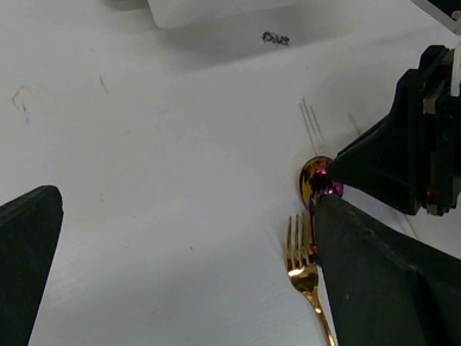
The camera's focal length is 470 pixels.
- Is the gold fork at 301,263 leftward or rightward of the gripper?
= right
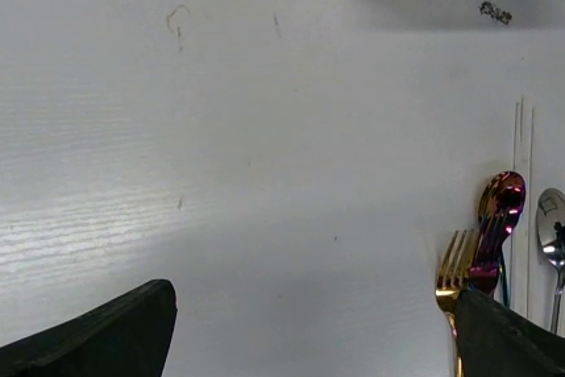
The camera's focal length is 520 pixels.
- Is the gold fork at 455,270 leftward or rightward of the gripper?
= right
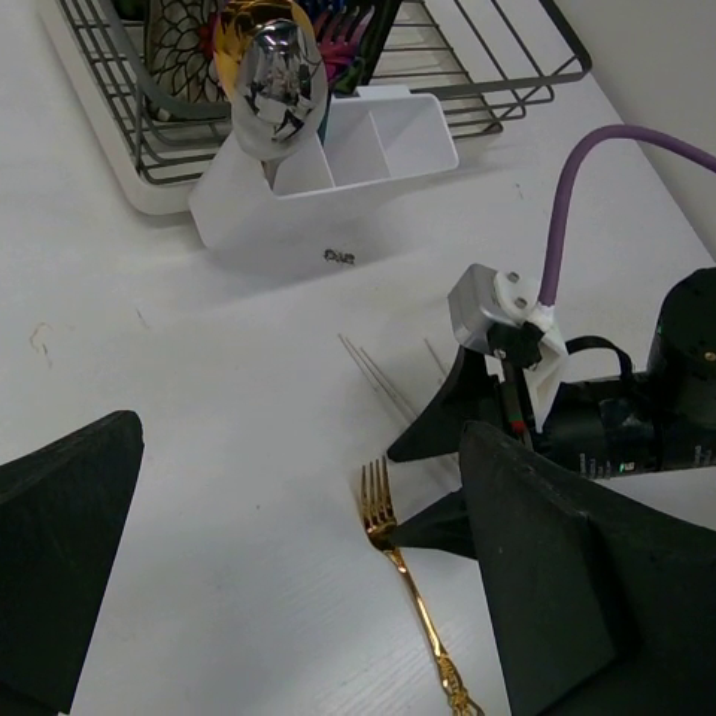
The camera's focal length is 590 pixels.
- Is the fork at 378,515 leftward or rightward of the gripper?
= right
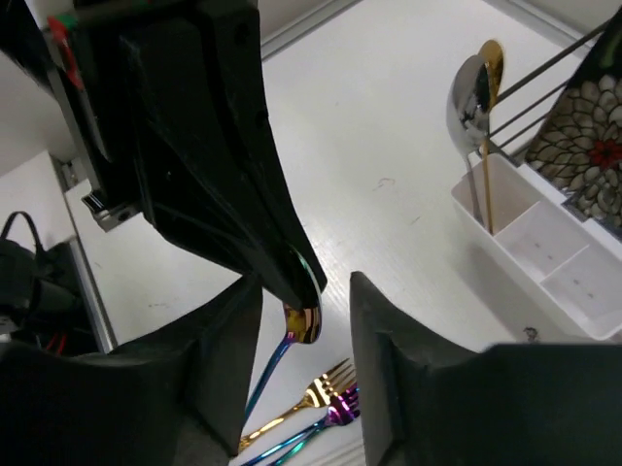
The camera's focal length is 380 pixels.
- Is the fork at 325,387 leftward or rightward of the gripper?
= right
